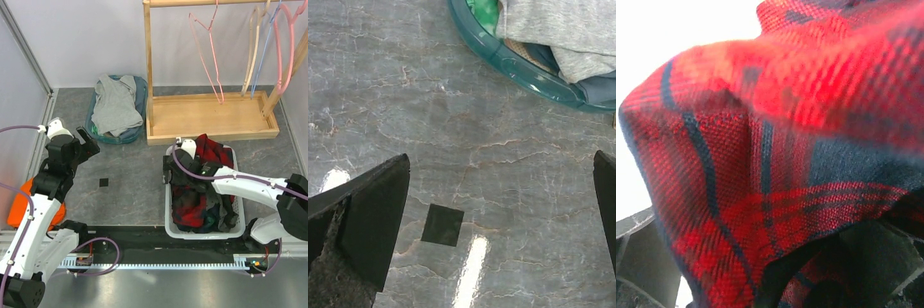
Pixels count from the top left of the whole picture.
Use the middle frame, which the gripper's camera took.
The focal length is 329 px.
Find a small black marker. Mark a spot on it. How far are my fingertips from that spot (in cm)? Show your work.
Where the fingertips would meet: at (500, 162), depth ≈ 14.9 cm
Small black marker: at (442, 224), depth ≈ 33.8 cm
Forward = object depth - fingertip depth = 33.8 - 14.9 = 18.9 cm
Right of the fingertips ≈ -6.2 cm
Down from the fingertips ≈ 8.9 cm
Straight-line distance = sqrt(forward^2 + right^2 + down^2) = sqrt(18.9^2 + (-6.2)^2 + 8.9^2) = 21.8 cm
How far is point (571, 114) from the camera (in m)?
0.417
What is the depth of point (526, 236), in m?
0.367
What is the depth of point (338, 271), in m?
0.088
